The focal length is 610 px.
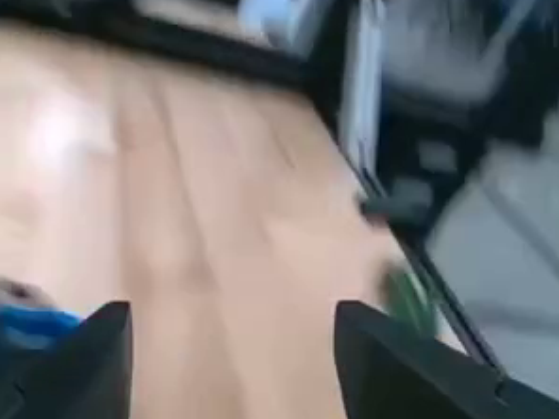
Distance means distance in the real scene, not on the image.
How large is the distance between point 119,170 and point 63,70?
129 millimetres

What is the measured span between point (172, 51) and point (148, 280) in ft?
0.971

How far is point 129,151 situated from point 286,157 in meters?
0.137

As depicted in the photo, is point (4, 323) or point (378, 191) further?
point (378, 191)

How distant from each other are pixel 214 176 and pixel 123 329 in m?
0.326

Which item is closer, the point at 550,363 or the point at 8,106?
the point at 8,106

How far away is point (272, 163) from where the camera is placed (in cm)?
46.5

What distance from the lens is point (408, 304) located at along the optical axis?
0.366 m

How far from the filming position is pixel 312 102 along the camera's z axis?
59.7cm

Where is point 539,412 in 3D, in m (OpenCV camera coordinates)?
(0.028, 0.022, 0.071)

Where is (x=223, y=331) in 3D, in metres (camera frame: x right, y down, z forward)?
(-0.028, 0.059, 0.296)

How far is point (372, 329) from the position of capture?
0.095 metres

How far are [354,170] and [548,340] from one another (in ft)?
4.855

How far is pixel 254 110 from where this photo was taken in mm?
532

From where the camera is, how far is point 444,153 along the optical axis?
0.676 metres

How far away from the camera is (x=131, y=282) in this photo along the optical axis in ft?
0.968

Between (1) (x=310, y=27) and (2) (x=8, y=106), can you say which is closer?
(2) (x=8, y=106)

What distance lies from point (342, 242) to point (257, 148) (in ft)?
0.364

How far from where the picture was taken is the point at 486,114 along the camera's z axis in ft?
2.370

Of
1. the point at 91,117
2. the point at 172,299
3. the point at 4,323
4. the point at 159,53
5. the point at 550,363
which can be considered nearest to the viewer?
the point at 4,323

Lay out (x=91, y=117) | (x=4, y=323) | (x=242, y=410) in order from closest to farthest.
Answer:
1. (x=4, y=323)
2. (x=242, y=410)
3. (x=91, y=117)

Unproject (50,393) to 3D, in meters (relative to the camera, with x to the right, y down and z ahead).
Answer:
(-0.026, 0.021, 0.066)

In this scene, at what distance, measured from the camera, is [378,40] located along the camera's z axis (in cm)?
54.0
